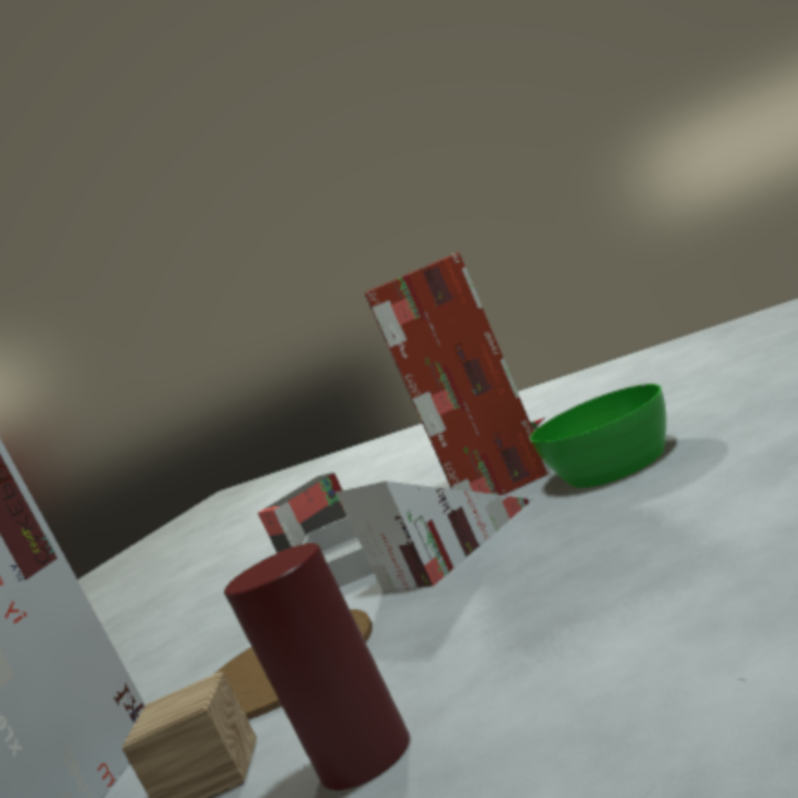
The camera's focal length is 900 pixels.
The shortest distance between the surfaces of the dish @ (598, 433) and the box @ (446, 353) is 1.5 centimetres.
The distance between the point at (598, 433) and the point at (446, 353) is 12.9 centimetres.
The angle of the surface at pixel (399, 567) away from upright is 0 degrees.
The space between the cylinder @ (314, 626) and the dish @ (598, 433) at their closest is 22.6 centimetres.
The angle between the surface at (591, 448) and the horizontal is 79 degrees.
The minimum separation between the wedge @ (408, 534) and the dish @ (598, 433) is 2.3 centimetres.
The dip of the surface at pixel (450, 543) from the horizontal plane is 90 degrees.
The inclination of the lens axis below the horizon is 7 degrees.
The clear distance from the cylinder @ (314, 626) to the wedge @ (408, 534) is 14.5 centimetres.
